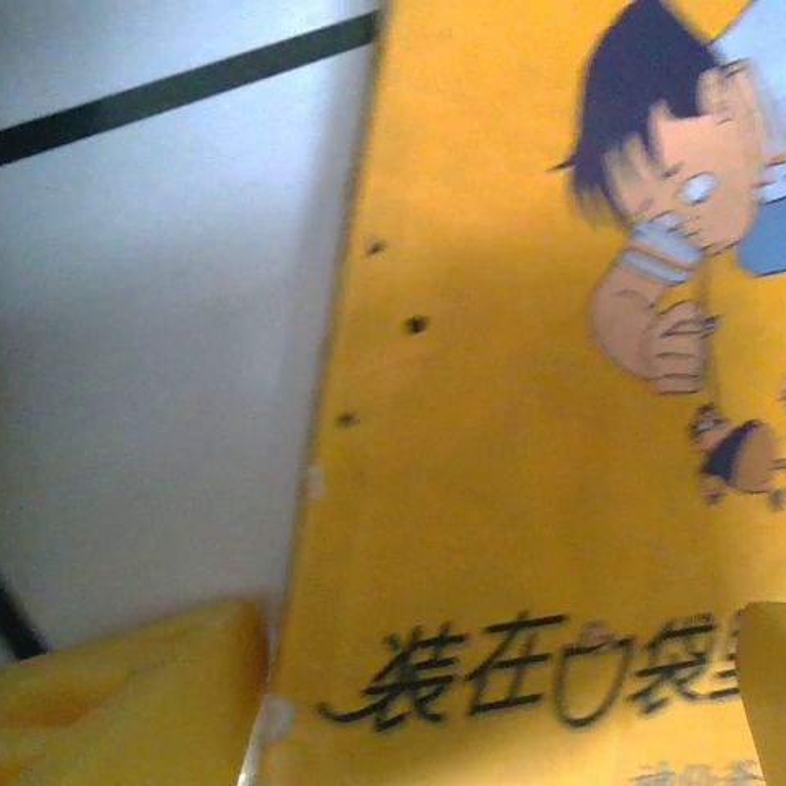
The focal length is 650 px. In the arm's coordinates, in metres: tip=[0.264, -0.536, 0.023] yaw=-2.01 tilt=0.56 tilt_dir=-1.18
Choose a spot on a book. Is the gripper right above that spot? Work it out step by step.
Book: at (623, 410)
Spot straight below the gripper: (497, 632)
Error right in the picture ≈ 0.019 m
Error up in the picture ≈ 0.032 m
Picture right, in the arm's axes = (cos(yaw), sin(yaw)) = (cos(-2.01), sin(-2.01)) = (-0.425, -0.905)
Picture up, in the arm's axes = (-sin(yaw), cos(yaw)) = (0.905, -0.425)
Move = error right · picture right + error up · picture up = 0.019 · (-0.425, -0.905) + 0.032 · (0.905, -0.425) = (0.021, -0.031) m
New position = tip + move = (0.264, -0.536) + (0.021, -0.031) = (0.285, -0.567) m
Distance to move = √(0.021² + (-0.031)²) = 0.037 m
Lined up (within 0.02 m)? 0.037 ≥ 0.02, so no
